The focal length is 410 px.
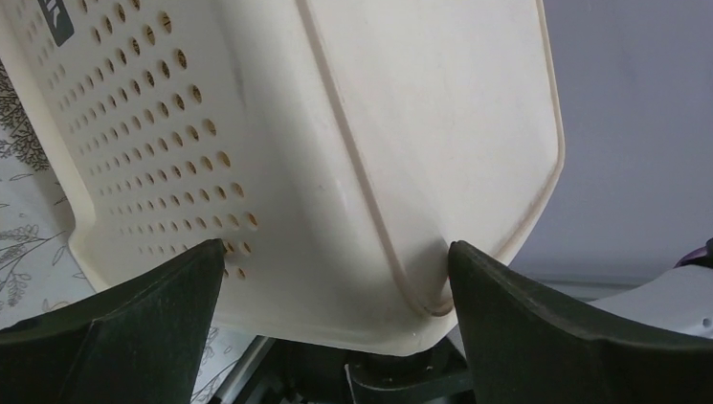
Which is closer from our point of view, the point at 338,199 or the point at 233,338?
the point at 338,199

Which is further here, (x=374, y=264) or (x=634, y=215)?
(x=634, y=215)

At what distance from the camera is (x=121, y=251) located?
7.91 inches

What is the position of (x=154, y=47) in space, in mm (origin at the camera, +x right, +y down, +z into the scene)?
(-62, -48, 123)

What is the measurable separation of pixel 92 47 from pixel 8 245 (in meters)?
0.123

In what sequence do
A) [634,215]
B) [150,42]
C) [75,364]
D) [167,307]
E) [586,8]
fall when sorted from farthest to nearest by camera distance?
[634,215], [586,8], [150,42], [167,307], [75,364]

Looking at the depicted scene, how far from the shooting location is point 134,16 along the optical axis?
12.3 cm

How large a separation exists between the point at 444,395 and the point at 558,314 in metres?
0.169

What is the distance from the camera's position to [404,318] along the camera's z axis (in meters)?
0.126

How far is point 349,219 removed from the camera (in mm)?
115

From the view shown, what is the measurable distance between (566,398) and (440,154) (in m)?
0.092

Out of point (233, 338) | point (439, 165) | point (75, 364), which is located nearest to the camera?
point (75, 364)

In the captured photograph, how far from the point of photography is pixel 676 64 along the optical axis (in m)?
0.360

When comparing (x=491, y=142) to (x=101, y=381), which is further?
(x=491, y=142)

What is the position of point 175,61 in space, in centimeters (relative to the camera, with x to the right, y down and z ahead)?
(-5.4, -4.2, 12.1)

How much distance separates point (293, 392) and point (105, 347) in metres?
0.275

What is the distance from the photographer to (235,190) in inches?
5.13

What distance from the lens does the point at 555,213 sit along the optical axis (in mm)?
521

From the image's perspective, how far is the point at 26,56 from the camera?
0.597 ft

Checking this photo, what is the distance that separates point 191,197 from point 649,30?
1.305 feet

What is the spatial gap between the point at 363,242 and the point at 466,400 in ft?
0.546

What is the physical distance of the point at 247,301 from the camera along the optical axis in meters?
0.154

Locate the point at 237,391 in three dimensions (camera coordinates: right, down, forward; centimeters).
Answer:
(-8.6, 13.7, 29.4)
